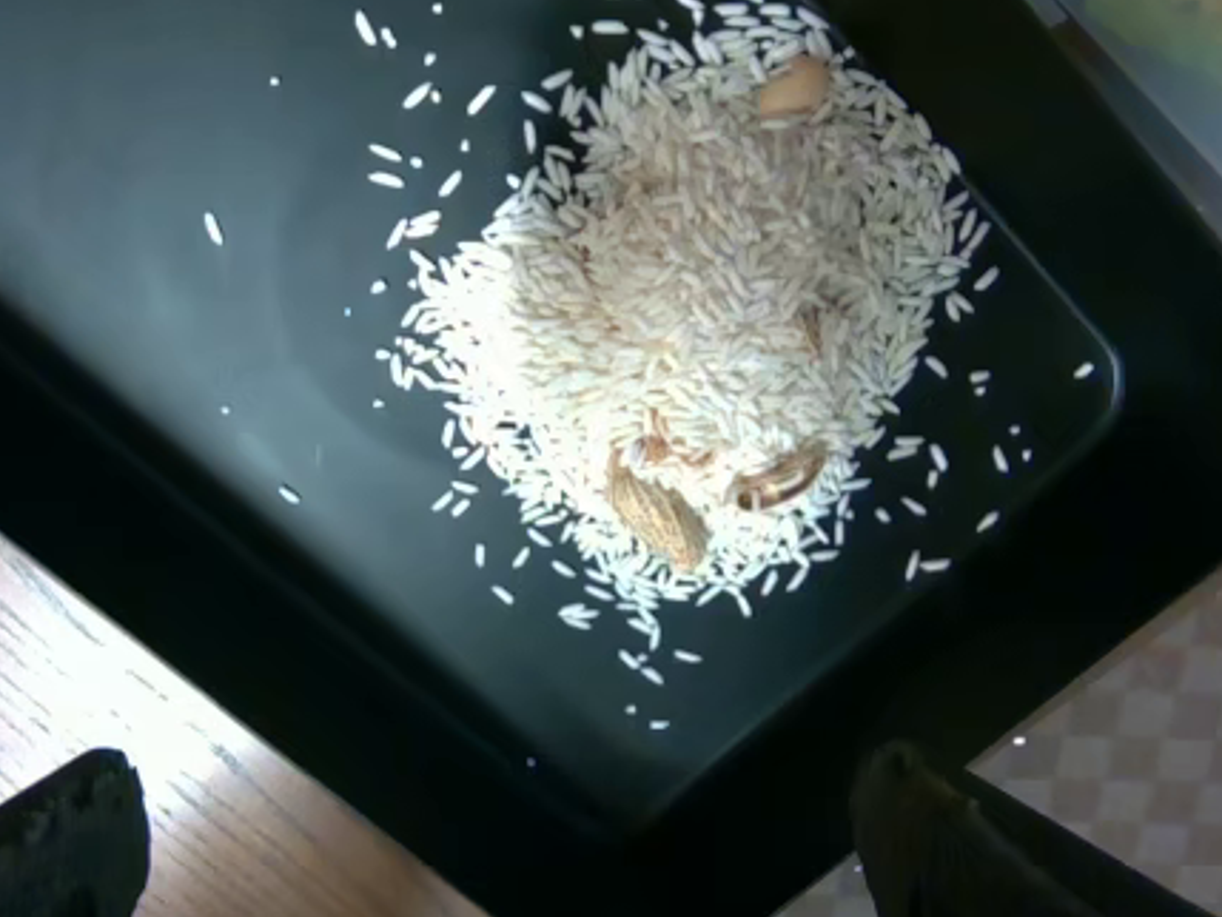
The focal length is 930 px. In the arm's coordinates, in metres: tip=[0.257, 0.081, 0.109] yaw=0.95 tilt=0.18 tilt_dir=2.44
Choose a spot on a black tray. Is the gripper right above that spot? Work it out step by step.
Black tray: pixel (41, 363)
Going straight down, the gripper lands at: (483, 478)
Gap right in the picture ≈ -0.097 m
Gap up in the picture ≈ 0.025 m
Picture right, in the arm's axes = (cos(yaw), sin(yaw)) = (cos(0.95), sin(0.95)) = (0.582, 0.813)
Picture up, in the arm's axes = (-sin(yaw), cos(yaw)) = (-0.813, 0.582)
Move = gap right · picture right + gap up · picture up = -0.097 · (0.582, 0.813) + 0.025 · (-0.813, 0.582) = (-0.077, -0.064) m
Goal = tip + move = (0.257, 0.081) + (-0.077, -0.064) = (0.180, 0.017) m
Distance to move = √((-0.077)² + (-0.064)²) = 0.100 m
Lined up (within 0.02 m)? 0.100 ≥ 0.02, so no
